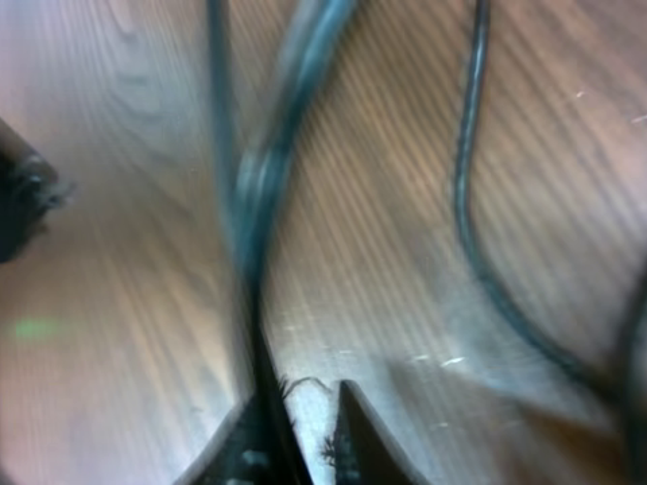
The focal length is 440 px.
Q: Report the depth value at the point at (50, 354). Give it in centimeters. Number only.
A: 24.2
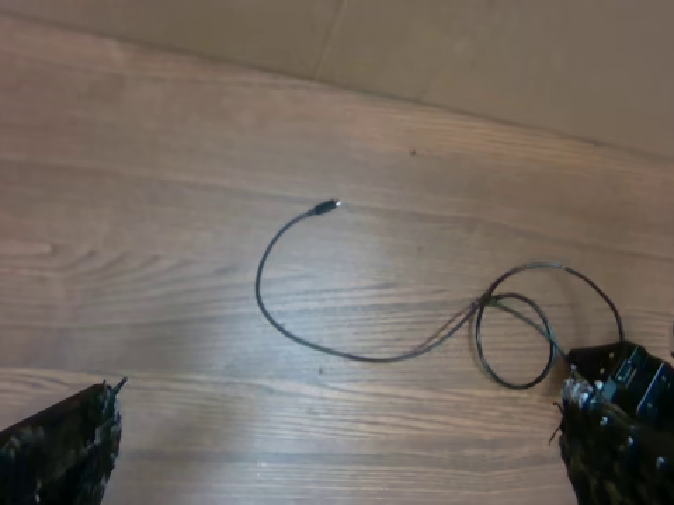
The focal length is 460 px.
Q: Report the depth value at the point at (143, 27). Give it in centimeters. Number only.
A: 52.6
